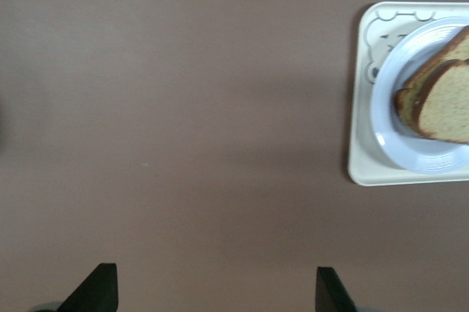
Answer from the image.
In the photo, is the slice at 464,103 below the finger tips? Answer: no
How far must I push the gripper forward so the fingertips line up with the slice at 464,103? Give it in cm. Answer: 28.7
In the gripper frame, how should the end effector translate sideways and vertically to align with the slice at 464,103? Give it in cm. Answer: right by 30.6, up by 10.9
